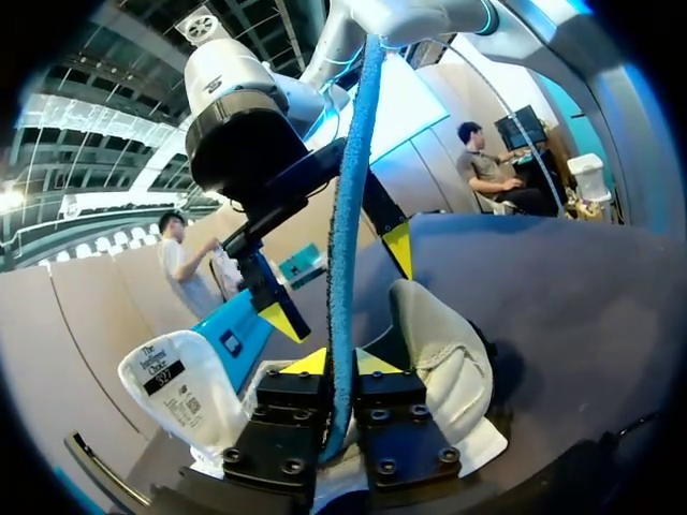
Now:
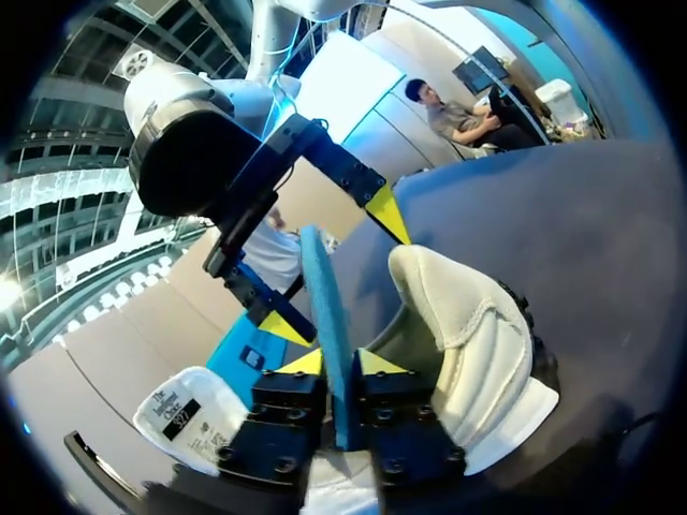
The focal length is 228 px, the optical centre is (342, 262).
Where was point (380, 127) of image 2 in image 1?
[411, 158]
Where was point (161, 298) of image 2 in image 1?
[154, 260]
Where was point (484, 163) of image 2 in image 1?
[499, 220]
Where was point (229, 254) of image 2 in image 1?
[249, 241]
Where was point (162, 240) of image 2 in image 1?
[172, 205]
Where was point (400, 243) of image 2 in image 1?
[404, 276]
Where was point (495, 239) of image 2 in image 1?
[488, 293]
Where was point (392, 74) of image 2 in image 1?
[436, 111]
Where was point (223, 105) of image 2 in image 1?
[281, 104]
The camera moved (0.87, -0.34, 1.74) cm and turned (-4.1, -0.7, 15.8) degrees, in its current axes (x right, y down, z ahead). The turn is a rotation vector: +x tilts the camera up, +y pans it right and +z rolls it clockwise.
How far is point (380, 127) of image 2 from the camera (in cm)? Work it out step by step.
Same point in image 1: (411, 158)
Lens distortion: too large to triangulate
Depth ≈ 174.0 cm
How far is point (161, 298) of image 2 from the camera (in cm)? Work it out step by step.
Same point in image 1: (154, 260)
Lens distortion: too large to triangulate
Depth ≈ 184.8 cm
